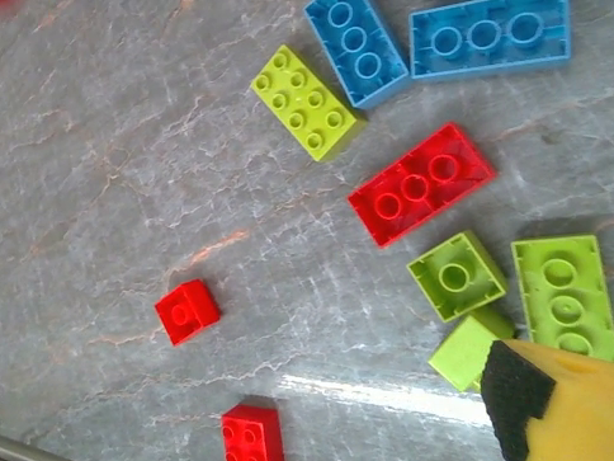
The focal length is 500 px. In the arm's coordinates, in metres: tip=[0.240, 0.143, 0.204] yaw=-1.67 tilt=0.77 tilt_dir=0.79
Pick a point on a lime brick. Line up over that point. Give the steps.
Lime brick: at (457, 274)
Spot straight below the gripper: (460, 249)
Gap right in the image ≈ -0.002 m
Gap up in the image ≈ -0.012 m
Image right, in the arm's axes = (cos(yaw), sin(yaw)) = (cos(-1.67), sin(-1.67)) = (-0.099, -0.995)
Image up, in the arm's axes = (-sin(yaw), cos(yaw)) = (0.995, -0.099)
Move = gap right * image right + gap up * image up = -0.002 * (-0.099, -0.995) + (-0.012) * (0.995, -0.099) = (-0.012, 0.003) m
Goal = tip + move = (0.240, 0.143) + (-0.012, 0.003) = (0.228, 0.146) m
Distance to move = sqrt((-0.012)^2 + 0.003^2) = 0.012 m
Lined up already (within 0.02 m)? 0.012 < 0.02, so yes
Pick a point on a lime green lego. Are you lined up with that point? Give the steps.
Lime green lego: at (320, 122)
Spot straight below the gripper: (460, 249)
Gap right in the image ≈ -0.070 m
Gap up in the image ≈ 0.064 m
Image right, in the arm's axes = (cos(yaw), sin(yaw)) = (cos(-1.67), sin(-1.67)) = (-0.099, -0.995)
Image up, in the arm's axes = (-sin(yaw), cos(yaw)) = (0.995, -0.099)
Move = gap right * image right + gap up * image up = -0.070 * (-0.099, -0.995) + 0.064 * (0.995, -0.099) = (0.071, 0.063) m
Goal = tip + move = (0.240, 0.143) + (0.071, 0.063) = (0.311, 0.206) m
Distance to move = sqrt(0.071^2 + 0.063^2) = 0.095 m
Lined up (within 0.02 m)? 0.095 >= 0.02, so no
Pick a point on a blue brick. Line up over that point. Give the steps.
Blue brick: at (350, 28)
Spot straight below the gripper: (460, 249)
Gap right in the image ≈ -0.050 m
Gap up in the image ≈ 0.111 m
Image right, in the arm's axes = (cos(yaw), sin(yaw)) = (cos(-1.67), sin(-1.67)) = (-0.099, -0.995)
Image up, in the arm's axes = (-sin(yaw), cos(yaw)) = (0.995, -0.099)
Move = gap right * image right + gap up * image up = -0.050 * (-0.099, -0.995) + 0.111 * (0.995, -0.099) = (0.115, 0.039) m
Goal = tip + move = (0.240, 0.143) + (0.115, 0.039) = (0.355, 0.182) m
Distance to move = sqrt(0.115^2 + 0.039^2) = 0.121 m
Lined up already (within 0.02 m)? 0.121 >= 0.02, so no
